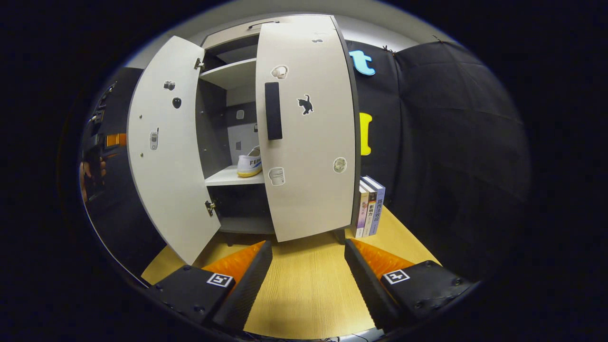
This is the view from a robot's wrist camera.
The white shoe near x=250, y=164 appears at a camera distance of 17 inches.
The straight-line distance between point x=218, y=162 and the white shoe near x=250, y=164 is 9 inches.
In camera coordinates, point x=235, y=273 has a depth of 3 inches.
The camera is separated from point x=294, y=252 by 20 inches.
The range from the camera to point x=183, y=135 is 12 inches.
Measured point to point, point x=185, y=111 and point x=391, y=168 are 48 inches apart.
From the viewpoint of this photo, point x=365, y=165 is 38 inches away.
